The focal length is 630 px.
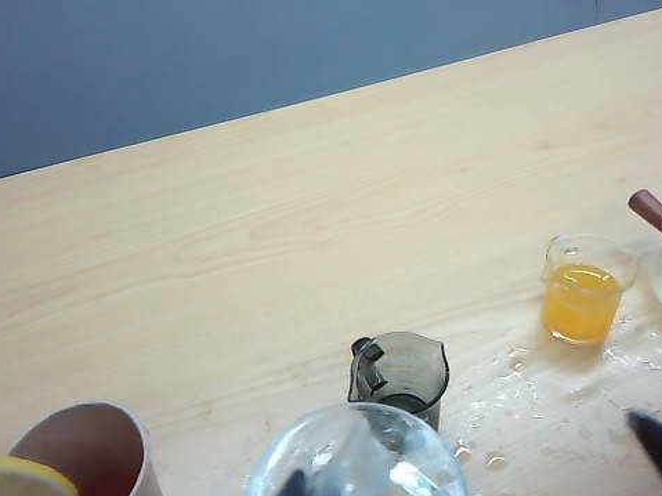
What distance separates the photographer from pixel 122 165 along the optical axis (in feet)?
2.13

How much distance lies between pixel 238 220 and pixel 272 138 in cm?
12.8

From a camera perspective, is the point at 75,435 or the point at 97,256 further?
the point at 97,256

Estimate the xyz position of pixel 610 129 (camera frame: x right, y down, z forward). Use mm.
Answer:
(286, -122, 628)

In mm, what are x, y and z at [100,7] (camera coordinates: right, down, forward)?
(-550, -576, 1547)

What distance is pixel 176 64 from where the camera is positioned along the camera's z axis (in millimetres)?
1705

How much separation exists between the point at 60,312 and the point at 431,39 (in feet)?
5.55

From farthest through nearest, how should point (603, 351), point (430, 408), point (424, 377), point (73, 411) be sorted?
point (603, 351)
point (424, 377)
point (430, 408)
point (73, 411)

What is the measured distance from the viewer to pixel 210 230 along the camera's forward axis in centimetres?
56.7

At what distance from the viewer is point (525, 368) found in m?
0.43

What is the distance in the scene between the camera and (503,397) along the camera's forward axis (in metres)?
0.42

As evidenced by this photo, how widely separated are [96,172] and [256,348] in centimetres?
29.1

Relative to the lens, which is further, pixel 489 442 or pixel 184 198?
pixel 184 198

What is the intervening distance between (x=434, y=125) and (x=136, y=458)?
450 mm

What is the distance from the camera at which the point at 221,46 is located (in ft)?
5.63

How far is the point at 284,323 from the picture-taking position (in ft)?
1.58

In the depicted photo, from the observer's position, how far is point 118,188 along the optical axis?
0.62 meters

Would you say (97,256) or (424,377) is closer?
(424,377)

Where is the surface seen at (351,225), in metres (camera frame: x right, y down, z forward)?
(0.018, -0.020, 0.555)

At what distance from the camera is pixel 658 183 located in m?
0.56

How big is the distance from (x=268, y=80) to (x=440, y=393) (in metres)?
1.59

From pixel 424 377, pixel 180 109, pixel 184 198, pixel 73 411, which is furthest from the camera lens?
pixel 180 109

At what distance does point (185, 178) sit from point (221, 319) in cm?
19.0
